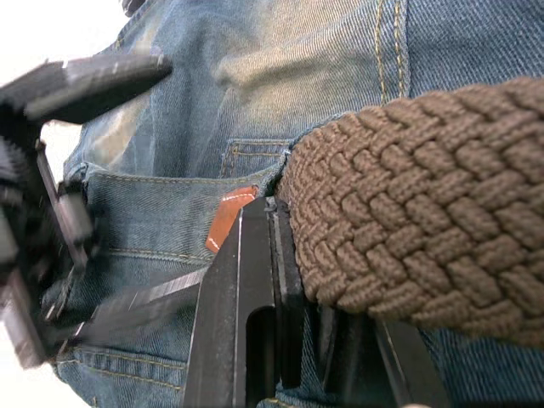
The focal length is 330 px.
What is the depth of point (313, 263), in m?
0.062
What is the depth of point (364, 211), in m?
0.058
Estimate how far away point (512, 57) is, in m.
0.096
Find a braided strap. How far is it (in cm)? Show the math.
Position in the image: (414, 197)
Opposite edges: (410, 100), (410, 322)
Apparent size = 322 - 100 = 222 px
Actual size ≈ 3.9 cm
Distance = focal length · actual size / apparent size = 330 · 3.9 / 222 = 5.8 cm
